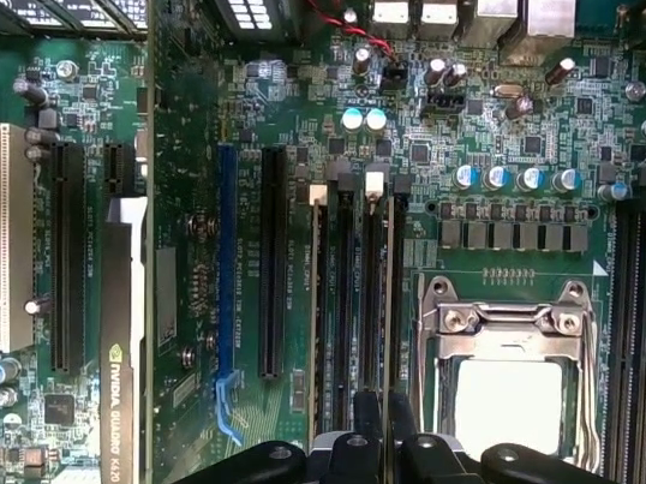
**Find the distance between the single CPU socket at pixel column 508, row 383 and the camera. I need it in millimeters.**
182 mm

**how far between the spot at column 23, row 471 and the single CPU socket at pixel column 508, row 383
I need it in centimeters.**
20 cm

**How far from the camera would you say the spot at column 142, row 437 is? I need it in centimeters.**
12 cm

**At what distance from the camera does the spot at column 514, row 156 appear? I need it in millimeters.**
189 mm

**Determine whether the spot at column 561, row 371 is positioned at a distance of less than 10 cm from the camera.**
no

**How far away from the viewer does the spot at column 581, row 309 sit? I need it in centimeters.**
18 cm

